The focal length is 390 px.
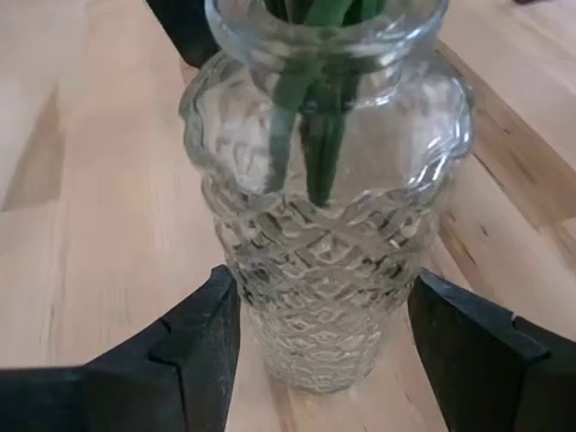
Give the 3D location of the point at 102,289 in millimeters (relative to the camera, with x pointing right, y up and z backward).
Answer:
(-86, -34, -180)

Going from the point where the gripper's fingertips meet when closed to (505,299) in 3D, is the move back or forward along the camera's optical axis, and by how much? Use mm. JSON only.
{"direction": "forward", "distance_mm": 55}

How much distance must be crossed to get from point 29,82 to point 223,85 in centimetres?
30.0

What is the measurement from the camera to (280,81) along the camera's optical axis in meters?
0.055

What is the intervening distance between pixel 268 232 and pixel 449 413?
0.185 ft

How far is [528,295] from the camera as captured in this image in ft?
0.537

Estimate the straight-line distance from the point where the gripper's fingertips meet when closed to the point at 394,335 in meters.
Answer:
0.066

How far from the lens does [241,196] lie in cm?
6.5

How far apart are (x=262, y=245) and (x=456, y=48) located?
271 mm

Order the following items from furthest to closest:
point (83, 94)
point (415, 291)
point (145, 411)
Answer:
point (83, 94), point (415, 291), point (145, 411)

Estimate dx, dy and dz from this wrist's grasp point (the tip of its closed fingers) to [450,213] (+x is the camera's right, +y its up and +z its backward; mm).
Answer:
(69, 20, -83)

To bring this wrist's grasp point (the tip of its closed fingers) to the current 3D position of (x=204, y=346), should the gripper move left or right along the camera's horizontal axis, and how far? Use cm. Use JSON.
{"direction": "left", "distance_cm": 2.8}

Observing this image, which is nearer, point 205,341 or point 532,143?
point 205,341

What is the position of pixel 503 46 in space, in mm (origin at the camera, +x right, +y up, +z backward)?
(155, 123, -275)

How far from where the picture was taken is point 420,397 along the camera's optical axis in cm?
14.3

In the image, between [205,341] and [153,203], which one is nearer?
[205,341]

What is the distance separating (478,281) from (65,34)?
36.1 cm

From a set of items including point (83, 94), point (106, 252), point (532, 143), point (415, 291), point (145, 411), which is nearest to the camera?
point (145, 411)

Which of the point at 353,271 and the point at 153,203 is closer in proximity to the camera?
the point at 353,271

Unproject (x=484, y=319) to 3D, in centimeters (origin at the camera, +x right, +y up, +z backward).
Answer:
(3.7, -2.0, -7.2)

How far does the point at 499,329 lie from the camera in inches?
2.69

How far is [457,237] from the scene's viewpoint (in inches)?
7.22

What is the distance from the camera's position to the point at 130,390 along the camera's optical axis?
46mm

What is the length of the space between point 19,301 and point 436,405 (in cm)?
18.5

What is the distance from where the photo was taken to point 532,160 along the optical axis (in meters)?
0.209

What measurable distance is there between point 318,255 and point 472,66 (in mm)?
252

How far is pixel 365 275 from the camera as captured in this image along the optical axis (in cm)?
7.6
